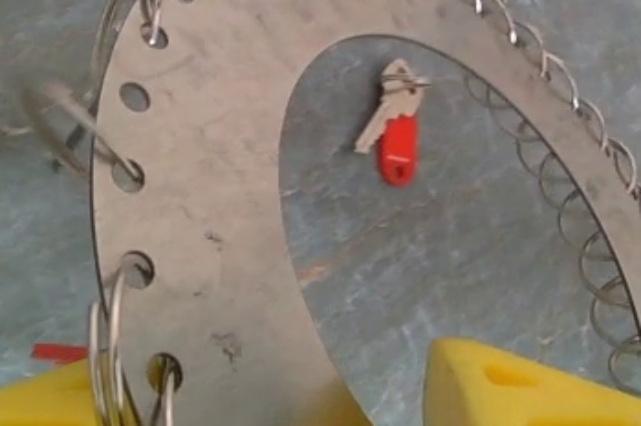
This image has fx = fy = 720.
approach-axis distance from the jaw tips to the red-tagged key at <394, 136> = 0.211 m.
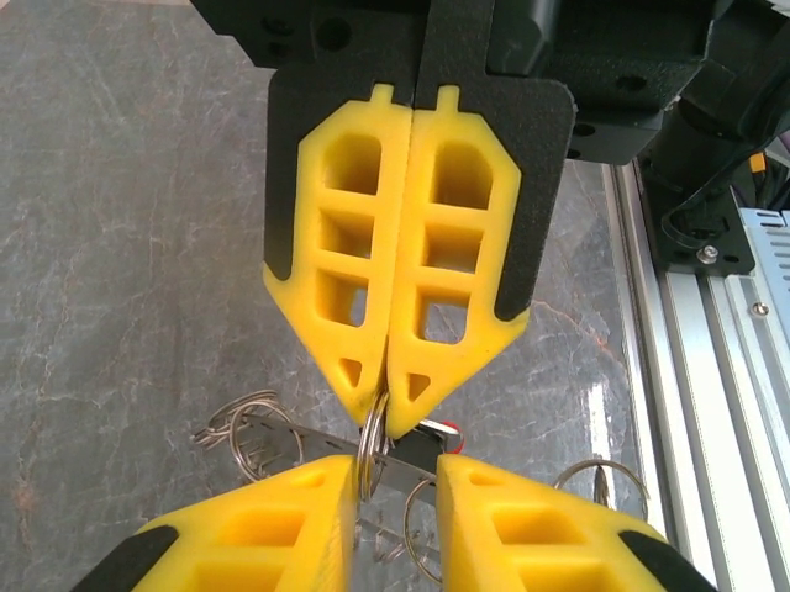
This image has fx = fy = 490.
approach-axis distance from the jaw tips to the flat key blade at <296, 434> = 0.148 m.
